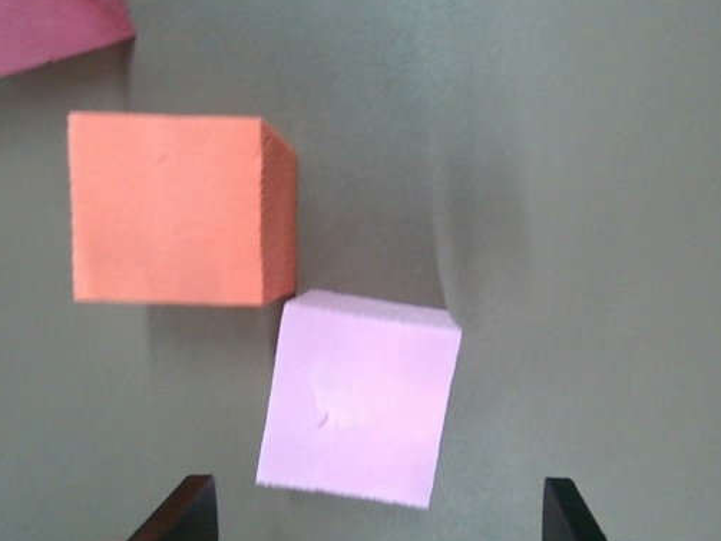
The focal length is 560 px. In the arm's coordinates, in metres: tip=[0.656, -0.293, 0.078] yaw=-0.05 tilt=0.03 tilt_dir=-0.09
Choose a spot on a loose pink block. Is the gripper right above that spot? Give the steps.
Loose pink block: pixel (360, 396)
Going straight down, the gripper lands at: (381, 476)
Error right in the image ≈ -0.005 m
Error up in the image ≈ 0.028 m
Image right, in the arm's axes = (cos(yaw), sin(yaw)) = (cos(-0.05), sin(-0.05)) = (0.999, -0.050)
Image up, in the arm's axes = (-sin(yaw), cos(yaw)) = (0.050, 0.999)
Move = error right × image right + error up × image up = -0.005 × (0.999, -0.050) + 0.028 × (0.050, 0.999) = (-0.004, 0.028) m
Target = tip + move = (0.656, -0.293) + (-0.004, 0.028) = (0.652, -0.265) m
Length of the move = √((-0.004)² + 0.028²) = 0.028 m
Lined up (within 0.02 m)? 0.028 ≥ 0.02, so no
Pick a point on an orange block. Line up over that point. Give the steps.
Orange block: pixel (166, 228)
Going straight down, the gripper lands at: (381, 476)
Error right in the image ≈ -0.066 m
Error up in the image ≈ 0.085 m
Image right, in the arm's axes = (cos(yaw), sin(yaw)) = (cos(-0.05), sin(-0.05)) = (0.999, -0.050)
Image up, in the arm's axes = (-sin(yaw), cos(yaw)) = (0.050, 0.999)
Move = error right × image right + error up × image up = -0.066 × (0.999, -0.050) + 0.085 × (0.050, 0.999) = (-0.062, 0.088) m
Target = tip + move = (0.656, -0.293) + (-0.062, 0.088) = (0.594, -0.205) m
Length of the move = √((-0.062)² + 0.088²) = 0.108 m
Lined up already (within 0.02 m)? 0.108 ≥ 0.02, so no
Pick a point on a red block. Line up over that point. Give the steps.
Red block: pixel (23, 7)
Going straight down, the gripper lands at: (381, 476)
Error right in the image ≈ -0.118 m
Error up in the image ≈ 0.162 m
Image right, in the arm's axes = (cos(yaw), sin(yaw)) = (cos(-0.05), sin(-0.05)) = (0.999, -0.050)
Image up, in the arm's axes = (-sin(yaw), cos(yaw)) = (0.050, 0.999)
Move = error right × image right + error up × image up = -0.118 × (0.999, -0.050) + 0.162 × (0.050, 0.999) = (-0.110, 0.168) m
Target = tip + move = (0.656, -0.293) + (-0.110, 0.168) = (0.546, -0.125) m
Length of the move = √((-0.110)² + 0.168²) = 0.201 m
Lined up already (within 0.02 m)? 0.201 ≥ 0.02, so no
